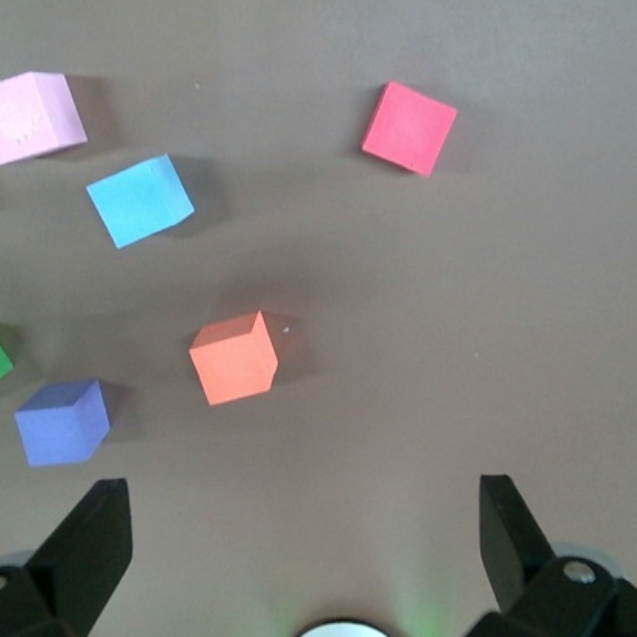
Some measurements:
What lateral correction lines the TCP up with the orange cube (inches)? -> Around 3.4in to the left.
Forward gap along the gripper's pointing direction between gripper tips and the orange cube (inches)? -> That'd be 14.9in.
